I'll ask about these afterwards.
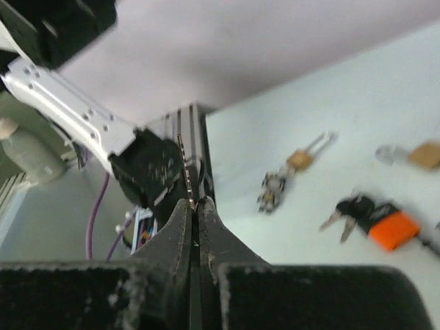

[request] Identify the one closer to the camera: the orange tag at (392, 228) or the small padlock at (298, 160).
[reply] Looks like the orange tag.
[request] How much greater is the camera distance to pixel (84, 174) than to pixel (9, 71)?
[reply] Pixel (84, 174) is farther by 0.300 meters.
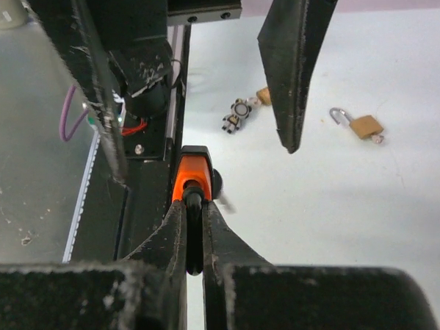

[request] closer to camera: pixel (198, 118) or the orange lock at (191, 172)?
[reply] Pretty sure it's the orange lock at (191, 172).
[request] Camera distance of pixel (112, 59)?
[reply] 0.380 meters from the camera.
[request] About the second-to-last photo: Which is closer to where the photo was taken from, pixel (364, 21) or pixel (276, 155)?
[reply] It's pixel (276, 155).
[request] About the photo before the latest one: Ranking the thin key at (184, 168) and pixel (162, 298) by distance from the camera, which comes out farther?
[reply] The thin key at (184, 168) is the more distant one.
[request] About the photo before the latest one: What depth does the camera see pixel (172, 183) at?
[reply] Its depth is about 0.408 meters.
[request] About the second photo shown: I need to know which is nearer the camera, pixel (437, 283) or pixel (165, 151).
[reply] Pixel (437, 283) is closer to the camera.
